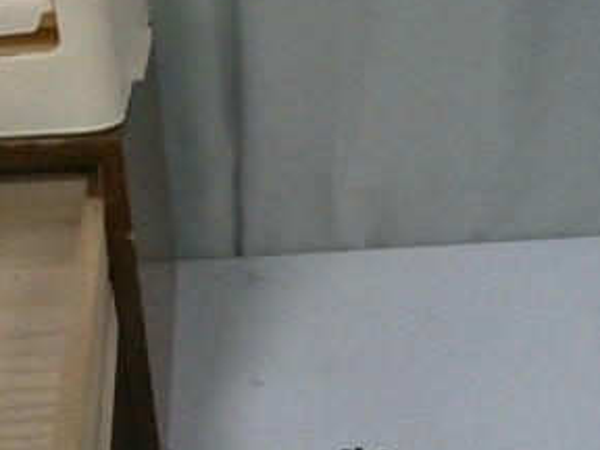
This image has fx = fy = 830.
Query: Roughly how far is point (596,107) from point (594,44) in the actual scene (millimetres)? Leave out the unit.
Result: 51
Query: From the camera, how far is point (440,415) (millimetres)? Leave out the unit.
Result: 530
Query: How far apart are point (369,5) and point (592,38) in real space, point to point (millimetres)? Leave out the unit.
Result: 169
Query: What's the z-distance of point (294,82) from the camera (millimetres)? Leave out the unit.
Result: 619
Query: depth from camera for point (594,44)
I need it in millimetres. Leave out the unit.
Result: 628
